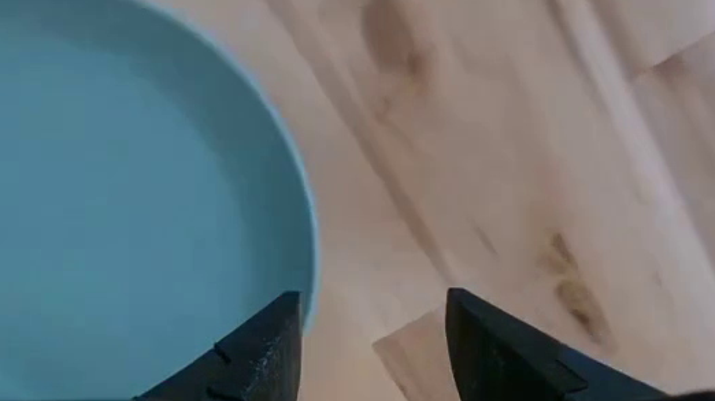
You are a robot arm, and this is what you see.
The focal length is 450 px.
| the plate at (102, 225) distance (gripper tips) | 5.1 inches. |
